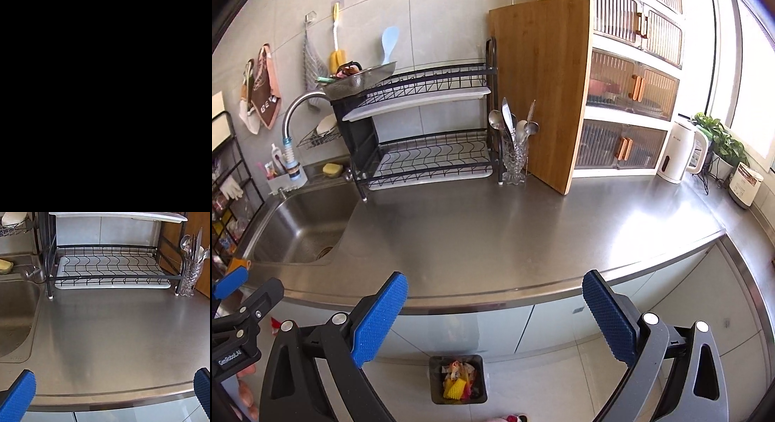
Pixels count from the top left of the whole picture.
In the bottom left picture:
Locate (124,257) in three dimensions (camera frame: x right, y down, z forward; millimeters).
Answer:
(77, -233, 731)

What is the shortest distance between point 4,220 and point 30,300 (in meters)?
0.34

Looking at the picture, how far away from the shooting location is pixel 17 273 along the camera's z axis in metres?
0.70

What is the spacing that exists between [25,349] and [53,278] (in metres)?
0.21

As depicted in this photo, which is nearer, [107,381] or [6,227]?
[107,381]

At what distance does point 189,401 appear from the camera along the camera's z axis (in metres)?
0.46

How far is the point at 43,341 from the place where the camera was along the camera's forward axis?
447 mm

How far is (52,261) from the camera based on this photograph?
597 millimetres

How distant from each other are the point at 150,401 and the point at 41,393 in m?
0.22

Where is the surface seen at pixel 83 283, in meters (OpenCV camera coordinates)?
(-0.064, -0.099, 0.574)

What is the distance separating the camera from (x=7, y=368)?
378 millimetres

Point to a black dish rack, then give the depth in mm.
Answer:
[116,239], 732 mm

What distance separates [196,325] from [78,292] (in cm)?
37.0

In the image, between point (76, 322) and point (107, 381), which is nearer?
point (107, 381)

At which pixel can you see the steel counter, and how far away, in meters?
(131, 333), 0.479 meters

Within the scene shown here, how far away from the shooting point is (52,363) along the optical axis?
1.313 feet

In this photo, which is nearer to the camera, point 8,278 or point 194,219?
point 194,219

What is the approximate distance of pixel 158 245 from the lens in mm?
726

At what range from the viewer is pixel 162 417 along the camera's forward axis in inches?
20.42
